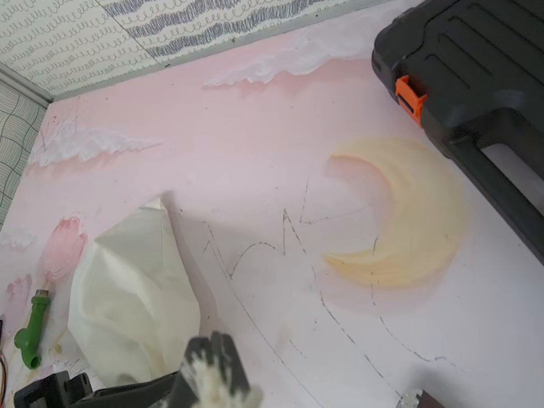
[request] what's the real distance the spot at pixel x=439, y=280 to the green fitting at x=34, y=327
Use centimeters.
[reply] Close to 56.3 cm.
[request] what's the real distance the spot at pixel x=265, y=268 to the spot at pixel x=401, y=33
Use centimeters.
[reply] Close to 26.9 cm.
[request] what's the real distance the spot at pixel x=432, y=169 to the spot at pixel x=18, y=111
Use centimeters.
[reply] Close to 89.8 cm.
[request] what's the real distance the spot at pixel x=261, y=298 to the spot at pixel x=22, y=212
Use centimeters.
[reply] Close to 58.7 cm.
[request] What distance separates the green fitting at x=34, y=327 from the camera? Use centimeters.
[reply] That's 52.0 cm.
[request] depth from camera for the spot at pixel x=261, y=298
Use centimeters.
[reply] Depth: 41.2 cm.
